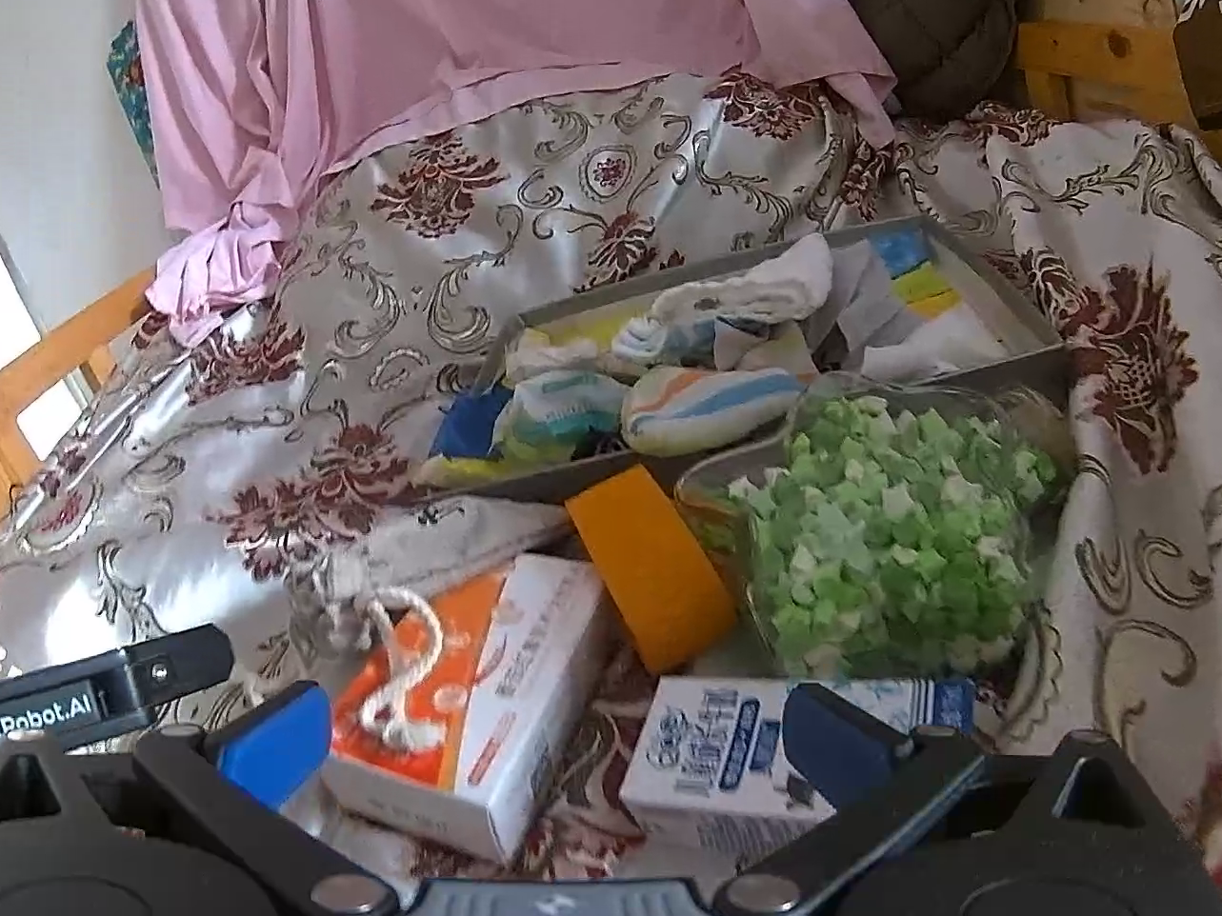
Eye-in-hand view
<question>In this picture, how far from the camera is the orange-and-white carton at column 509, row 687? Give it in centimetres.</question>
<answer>Its depth is about 25.3 cm.</answer>
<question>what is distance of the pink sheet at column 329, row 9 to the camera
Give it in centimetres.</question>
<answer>It's about 86.0 cm away.</answer>
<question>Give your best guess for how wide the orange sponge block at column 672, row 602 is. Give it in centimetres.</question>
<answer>4.0 cm, roughly.</answer>
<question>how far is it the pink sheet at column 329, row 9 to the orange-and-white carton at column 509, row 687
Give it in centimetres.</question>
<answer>111.3 cm</answer>
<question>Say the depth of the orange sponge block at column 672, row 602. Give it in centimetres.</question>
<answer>Around 26.5 cm.</answer>
